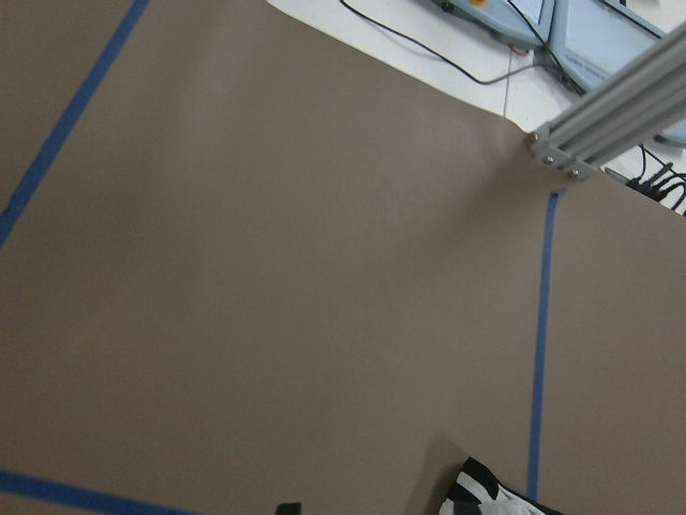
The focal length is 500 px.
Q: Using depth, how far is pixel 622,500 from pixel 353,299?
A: I get 27.8 centimeters.
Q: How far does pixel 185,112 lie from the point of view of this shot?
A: About 29.4 centimeters.
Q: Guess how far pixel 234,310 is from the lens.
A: 29.0 centimeters from the camera.
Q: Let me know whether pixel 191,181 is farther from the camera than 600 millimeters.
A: No.
